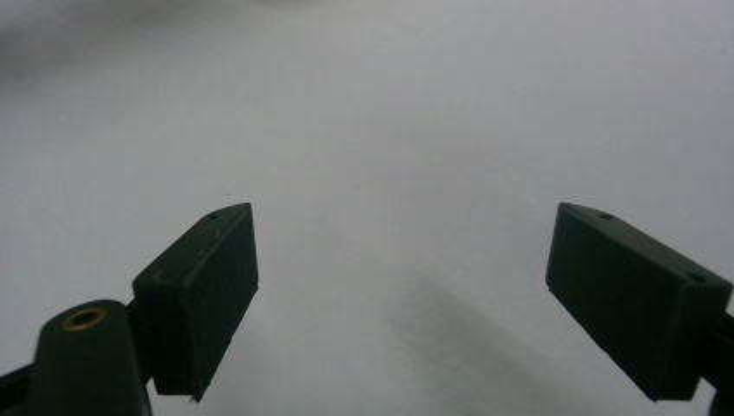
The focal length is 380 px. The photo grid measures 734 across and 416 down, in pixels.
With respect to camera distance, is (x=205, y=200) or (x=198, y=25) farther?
(x=198, y=25)

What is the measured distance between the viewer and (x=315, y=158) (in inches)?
7.41

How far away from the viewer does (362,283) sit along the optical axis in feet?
0.49

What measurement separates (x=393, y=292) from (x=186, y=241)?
0.288 ft

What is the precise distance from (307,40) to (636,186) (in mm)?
201

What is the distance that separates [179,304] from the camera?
6.4 cm

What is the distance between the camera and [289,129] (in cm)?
20.1

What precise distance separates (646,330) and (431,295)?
81 mm

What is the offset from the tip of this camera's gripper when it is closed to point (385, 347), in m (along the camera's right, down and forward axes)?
(-0.002, 0.044, 0.023)

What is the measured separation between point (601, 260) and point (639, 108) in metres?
0.14

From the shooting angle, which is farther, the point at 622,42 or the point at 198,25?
the point at 198,25

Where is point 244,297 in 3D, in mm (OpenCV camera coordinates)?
(-29, 22, 91)

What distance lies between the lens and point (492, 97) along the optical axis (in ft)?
0.65

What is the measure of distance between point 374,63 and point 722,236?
0.596 feet

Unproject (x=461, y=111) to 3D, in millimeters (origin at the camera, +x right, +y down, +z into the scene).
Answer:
(49, -49, 194)

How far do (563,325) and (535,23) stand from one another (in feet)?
0.60

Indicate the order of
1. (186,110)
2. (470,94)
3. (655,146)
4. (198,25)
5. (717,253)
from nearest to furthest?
(717,253) < (655,146) < (470,94) < (186,110) < (198,25)

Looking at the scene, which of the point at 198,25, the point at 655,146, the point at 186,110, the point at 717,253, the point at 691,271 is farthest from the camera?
the point at 198,25

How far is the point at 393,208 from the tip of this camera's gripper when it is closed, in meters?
0.06

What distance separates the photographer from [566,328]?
13.2 cm

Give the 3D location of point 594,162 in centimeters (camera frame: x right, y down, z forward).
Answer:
(10.2, -2.0, 16.8)

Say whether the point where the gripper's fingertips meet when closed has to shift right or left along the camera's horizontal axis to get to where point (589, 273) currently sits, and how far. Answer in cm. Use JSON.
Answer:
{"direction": "right", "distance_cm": 4.0}

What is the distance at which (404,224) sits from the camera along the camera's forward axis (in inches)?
6.39

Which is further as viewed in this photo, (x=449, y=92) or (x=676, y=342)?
(x=449, y=92)

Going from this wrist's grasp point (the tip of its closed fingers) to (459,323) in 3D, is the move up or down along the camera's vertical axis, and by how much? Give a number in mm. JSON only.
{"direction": "down", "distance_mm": 36}

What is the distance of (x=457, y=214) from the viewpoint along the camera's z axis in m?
0.16

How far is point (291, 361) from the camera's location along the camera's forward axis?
137 mm
